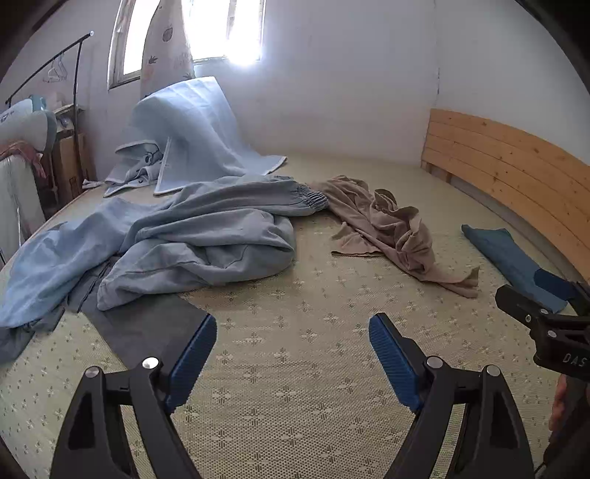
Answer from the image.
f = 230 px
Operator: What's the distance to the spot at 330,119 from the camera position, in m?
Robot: 1.114
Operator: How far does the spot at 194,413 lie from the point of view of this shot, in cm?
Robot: 16.0
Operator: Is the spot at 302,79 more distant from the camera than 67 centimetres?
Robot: yes
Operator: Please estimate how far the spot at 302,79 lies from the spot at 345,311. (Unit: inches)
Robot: 48.8
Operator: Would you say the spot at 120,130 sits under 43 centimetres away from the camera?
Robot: no
